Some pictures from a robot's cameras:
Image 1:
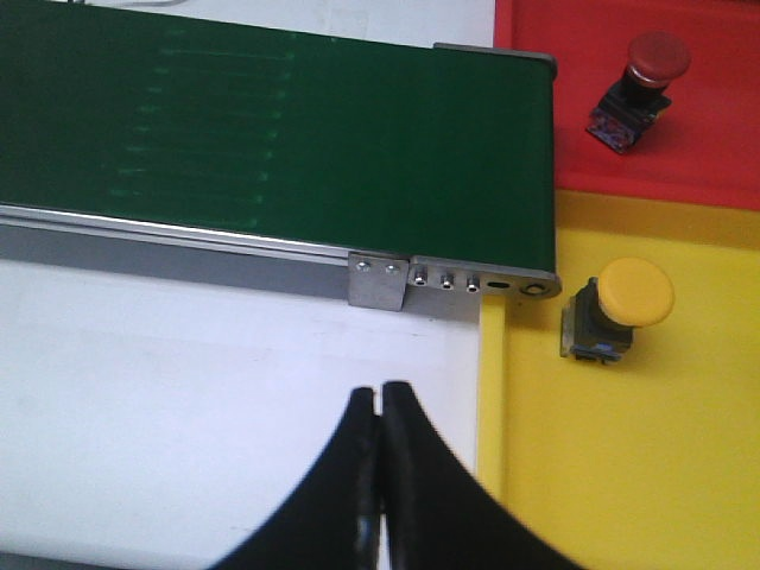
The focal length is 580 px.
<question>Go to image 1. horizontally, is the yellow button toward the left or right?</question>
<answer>Right</answer>
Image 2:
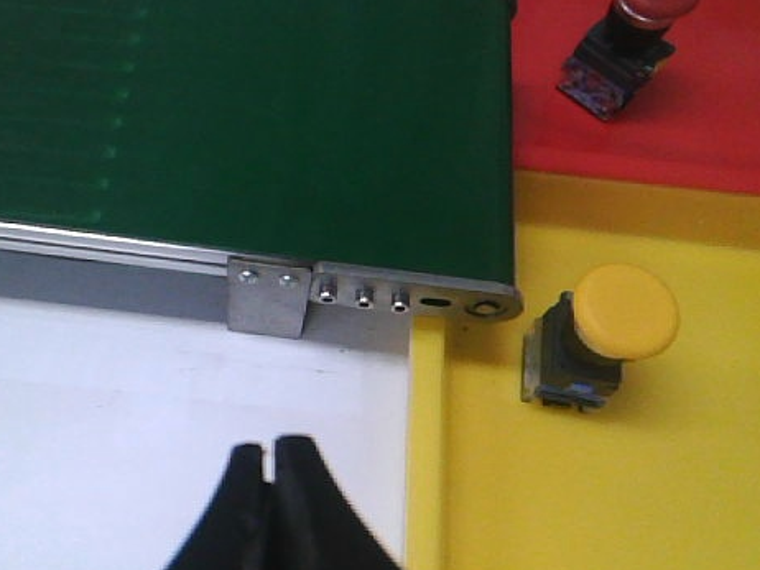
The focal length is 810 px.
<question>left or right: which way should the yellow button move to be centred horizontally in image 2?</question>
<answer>Left</answer>
